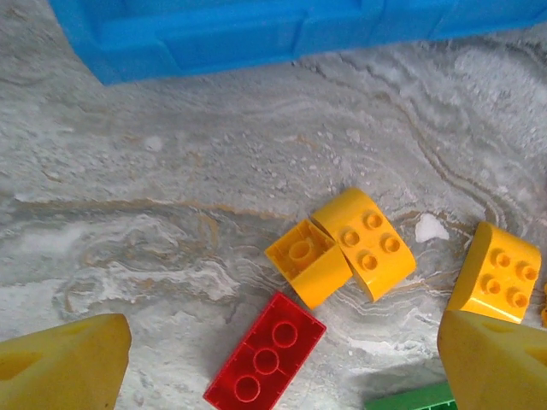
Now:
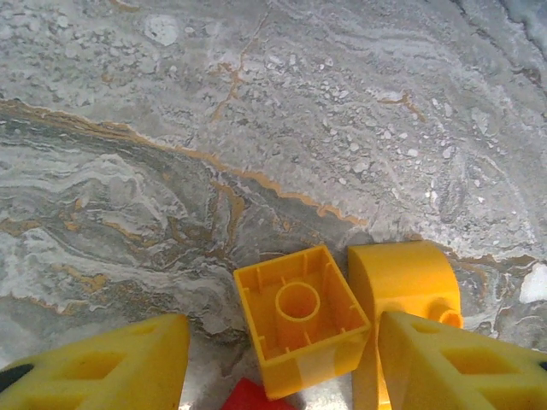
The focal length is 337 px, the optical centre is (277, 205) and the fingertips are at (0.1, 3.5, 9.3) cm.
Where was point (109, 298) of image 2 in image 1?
[156, 290]
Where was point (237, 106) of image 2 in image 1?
[200, 171]
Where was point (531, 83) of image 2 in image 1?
[383, 102]
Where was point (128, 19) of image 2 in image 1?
[136, 144]
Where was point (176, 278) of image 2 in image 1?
[188, 272]
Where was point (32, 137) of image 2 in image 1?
[102, 216]
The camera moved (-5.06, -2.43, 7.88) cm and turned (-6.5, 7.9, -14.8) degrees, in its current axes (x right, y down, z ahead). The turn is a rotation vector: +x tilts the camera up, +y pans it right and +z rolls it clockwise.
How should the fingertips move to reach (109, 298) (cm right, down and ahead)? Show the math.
Match in image 1: (156, 290)
Lens distortion: small
Without the rotation = (156, 290) rotated by (6.5, -7.9, 14.8) degrees = (89, 214)
Disparity in y = 214 - 298 = -84 px
Pixels from centre = 214 - 205 = 9 px
Depth = (focal length * move down - pixels from centre * move ahead) / disparity = (337 * (-2.43) - 9 * 7.88) / (-84) = (-818.91 - 70.92) / (-84) = -889.83 / (-84) = 10.6 cm
Right of the camera = (x - centre x) * depth / focal length = (109 - 277) * 10.6 / 337 = -5.3 cm
Down from the camera = (y - centre y) * depth / focal length = (298 - 205) * 10.6 / 337 = 2.9 cm
Offset = (right, down, depth) - fingertips = (-5.3, 2.9, 10.6) - (0.1, 3.5, 9.3) = (-5.4, -0.6, 1.3) cm
Between the fingers? no
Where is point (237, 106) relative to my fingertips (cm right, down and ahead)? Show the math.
Match in image 1: (200, 171)
Lens distortion: small
Without the rotation = (200, 171) rotated by (6.5, -7.9, 14.8) degrees = (165, 104)
Disparity in x = 165 - 237 = -72 px
Pixels from centre = 165 - 277 = -112 px
Depth = (focal length * move right - pixels from centre * move ahead) / disparity = (337 * (-5.06) - (-112) * 7.88) / (-72) = (-1705.22 - (-882.56)) / (-72) = -822.66 / (-72) = 11.4 cm
Right of the camera = (x - centre x) * depth / focal length = (237 - 277) * 11.4 / 337 = -1.4 cm
Down from the camera = (y - centre y) * depth / focal length = (106 - 205) * 11.4 / 337 = -3.3 cm
Offset = (right, down, depth) - fingertips = (-1.4, -3.3, 11.4) - (0.1, 3.5, 9.3) = (-1.5, -6.8, 2.1) cm
Between the fingers? no
